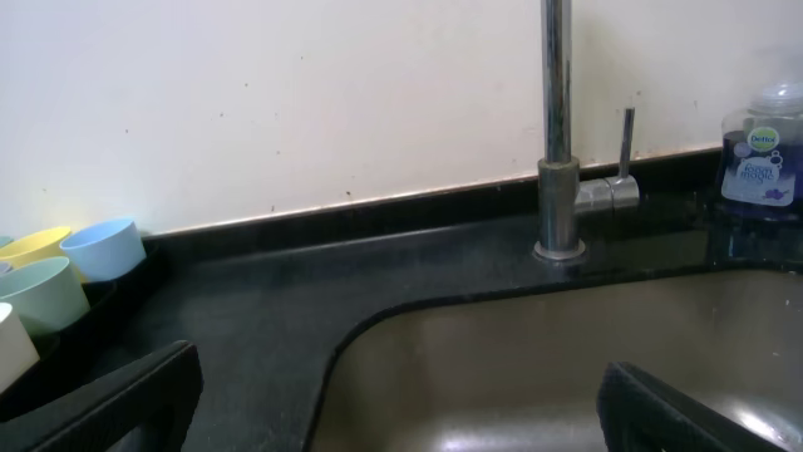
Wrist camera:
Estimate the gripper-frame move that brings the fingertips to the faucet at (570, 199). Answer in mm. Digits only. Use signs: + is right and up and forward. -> [+149, -78, +270]
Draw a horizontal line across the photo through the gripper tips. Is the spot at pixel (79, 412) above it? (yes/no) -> no
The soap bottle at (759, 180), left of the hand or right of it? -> right
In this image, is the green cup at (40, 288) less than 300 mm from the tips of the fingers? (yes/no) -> no
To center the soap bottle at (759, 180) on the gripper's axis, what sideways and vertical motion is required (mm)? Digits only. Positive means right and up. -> [+331, -66]
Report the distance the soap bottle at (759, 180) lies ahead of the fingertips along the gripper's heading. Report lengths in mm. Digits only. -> 292
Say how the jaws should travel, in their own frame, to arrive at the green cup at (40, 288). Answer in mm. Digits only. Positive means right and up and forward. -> [-340, -155, +230]
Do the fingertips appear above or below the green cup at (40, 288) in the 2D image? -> below
